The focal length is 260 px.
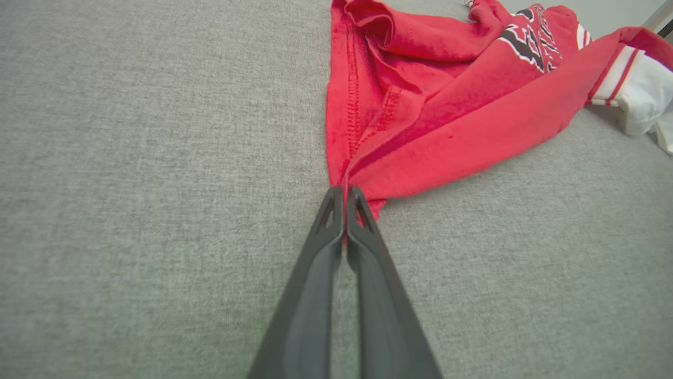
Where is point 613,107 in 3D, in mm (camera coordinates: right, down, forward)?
(272, -72, 236)

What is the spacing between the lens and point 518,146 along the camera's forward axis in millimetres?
152

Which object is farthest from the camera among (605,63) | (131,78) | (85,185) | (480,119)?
(605,63)

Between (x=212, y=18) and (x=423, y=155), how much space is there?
0.160 metres

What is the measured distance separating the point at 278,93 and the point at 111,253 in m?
0.102

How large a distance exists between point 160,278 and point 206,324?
0.022 meters

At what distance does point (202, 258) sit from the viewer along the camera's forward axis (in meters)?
0.091

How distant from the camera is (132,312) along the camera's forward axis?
0.079m

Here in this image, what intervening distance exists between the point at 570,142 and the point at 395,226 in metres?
0.166

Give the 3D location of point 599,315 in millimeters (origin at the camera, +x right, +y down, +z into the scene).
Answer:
(132, 68, 120)

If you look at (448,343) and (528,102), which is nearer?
(448,343)

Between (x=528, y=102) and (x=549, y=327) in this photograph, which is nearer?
(x=549, y=327)

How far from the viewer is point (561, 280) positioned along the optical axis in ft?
0.405

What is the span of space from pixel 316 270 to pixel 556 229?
0.475 feet

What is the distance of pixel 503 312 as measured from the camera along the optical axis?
0.109m

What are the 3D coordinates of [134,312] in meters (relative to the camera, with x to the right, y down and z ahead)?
(-0.065, 0.042, 0.079)

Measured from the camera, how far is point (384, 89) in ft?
0.502

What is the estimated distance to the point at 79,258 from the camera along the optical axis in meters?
0.082

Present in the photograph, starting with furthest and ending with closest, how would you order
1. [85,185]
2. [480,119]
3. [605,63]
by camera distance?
[605,63] → [480,119] → [85,185]

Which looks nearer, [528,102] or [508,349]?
[508,349]

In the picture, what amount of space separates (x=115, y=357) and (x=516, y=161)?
208 mm

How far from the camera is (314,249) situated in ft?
0.239

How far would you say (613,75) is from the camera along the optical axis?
0.199 meters
